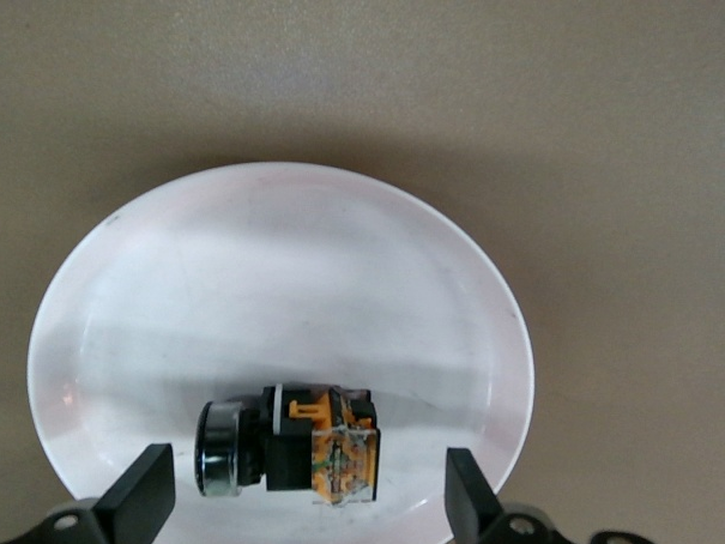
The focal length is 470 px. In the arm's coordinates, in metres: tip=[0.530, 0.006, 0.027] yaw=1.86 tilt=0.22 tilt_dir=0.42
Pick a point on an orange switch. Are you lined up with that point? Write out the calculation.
Orange switch: at (295, 442)
Going straight down, the gripper lands at: (314, 454)
Gap right in the image ~ -0.007 m
Gap up in the image ~ 0.005 m
Image right, in the arm's axes = (cos(yaw), sin(yaw)) = (cos(1.86), sin(1.86)) = (-0.285, 0.958)
Image up, in the arm's axes = (-sin(yaw), cos(yaw)) = (-0.958, -0.285)
Move = gap right * image right + gap up * image up = -0.007 * (-0.285, 0.958) + 0.005 * (-0.958, -0.285) = (-0.003, -0.008) m
New position = tip + move = (0.530, 0.006) + (-0.003, -0.008) = (0.527, -0.002) m
Distance to move = sqrt((-0.003)**2 + (-0.008)**2) = 0.009 m
Lined up (within 0.02 m)? 0.009 < 0.02, so yes
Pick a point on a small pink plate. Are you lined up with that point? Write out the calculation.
Small pink plate: at (283, 276)
Going straight down, the gripper lands at: (314, 454)
Gap right in the image ~ -0.010 m
Gap up in the image ~ 0.058 m
Image right, in the arm's axes = (cos(yaw), sin(yaw)) = (cos(1.86), sin(1.86)) = (-0.285, 0.958)
Image up, in the arm's axes = (-sin(yaw), cos(yaw)) = (-0.958, -0.285)
Move = gap right * image right + gap up * image up = -0.010 * (-0.285, 0.958) + 0.058 * (-0.958, -0.285) = (-0.053, -0.026) m
New position = tip + move = (0.530, 0.006) + (-0.053, -0.026) = (0.477, -0.020) m
Distance to move = sqrt((-0.053)**2 + (-0.026)**2) = 0.059 m
Lined up (within 0.02 m)? 0.059 >= 0.02, so no
